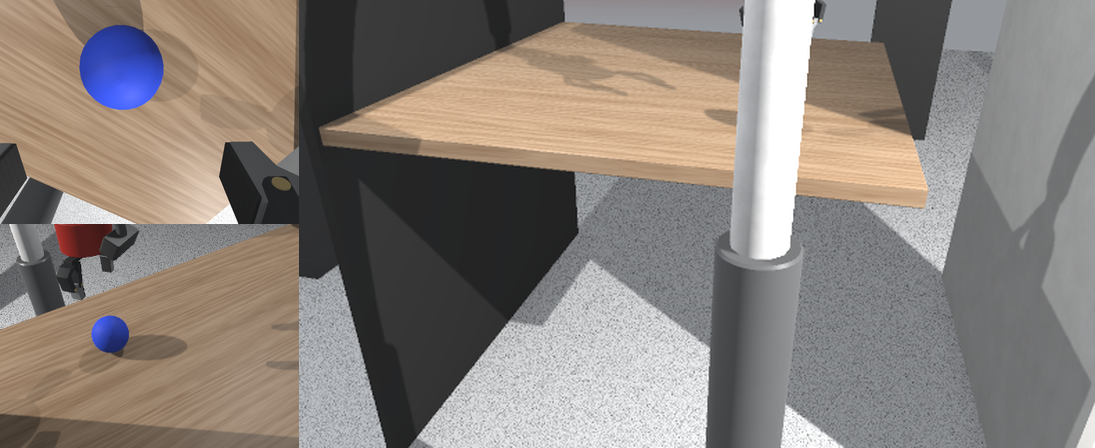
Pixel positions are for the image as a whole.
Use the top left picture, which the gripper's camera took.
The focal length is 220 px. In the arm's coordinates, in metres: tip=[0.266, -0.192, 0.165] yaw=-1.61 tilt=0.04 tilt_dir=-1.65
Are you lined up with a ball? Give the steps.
Ball: pixel (121, 67)
Where the gripper would land: (129, 89)
Offset right in the image ≈ -0.005 m
Offset up in the image ≈ 0.016 m
Image right, in the arm's axes = (cos(yaw), sin(yaw)) = (cos(-1.61), sin(-1.61)) = (-0.039, -0.999)
Image up, in the arm's axes = (-sin(yaw), cos(yaw)) = (0.999, -0.039)
Move = offset right * image right + offset up * image up = -0.005 * (-0.039, -0.999) + 0.016 * (0.999, -0.039) = (0.016, 0.004) m
New position = tip + move = (0.266, -0.192) + (0.016, 0.004) = (0.282, -0.188) m
Length of the move = sqrt(0.016^2 + 0.004^2) = 0.016 m
Lined up (within 0.02 m)? 0.016 < 0.02, so yes
